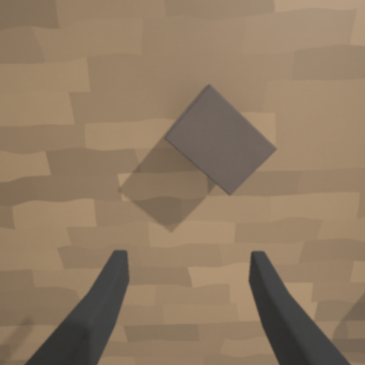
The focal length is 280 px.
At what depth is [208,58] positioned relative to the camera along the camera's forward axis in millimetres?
251

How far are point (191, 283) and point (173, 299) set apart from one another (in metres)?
0.032

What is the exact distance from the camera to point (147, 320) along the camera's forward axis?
34.3 centimetres

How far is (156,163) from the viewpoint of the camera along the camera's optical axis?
28.2cm

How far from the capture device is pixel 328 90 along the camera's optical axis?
254 millimetres

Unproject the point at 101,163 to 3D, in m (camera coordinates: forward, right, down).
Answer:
(0.284, -0.079, -0.019)

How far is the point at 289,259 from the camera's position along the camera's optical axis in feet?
1.013

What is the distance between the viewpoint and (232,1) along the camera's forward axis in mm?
237

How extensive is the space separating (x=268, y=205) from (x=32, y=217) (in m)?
0.248

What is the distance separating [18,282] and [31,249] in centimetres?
4.9

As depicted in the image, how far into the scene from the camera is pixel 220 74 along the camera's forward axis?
10.01 inches

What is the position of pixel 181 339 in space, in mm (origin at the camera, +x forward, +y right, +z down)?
(350, 0, 197)

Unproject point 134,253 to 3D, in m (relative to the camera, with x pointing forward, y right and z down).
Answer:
(0.314, -0.053, 0.079)

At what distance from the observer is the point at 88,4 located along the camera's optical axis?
24.2 centimetres

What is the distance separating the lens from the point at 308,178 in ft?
0.919
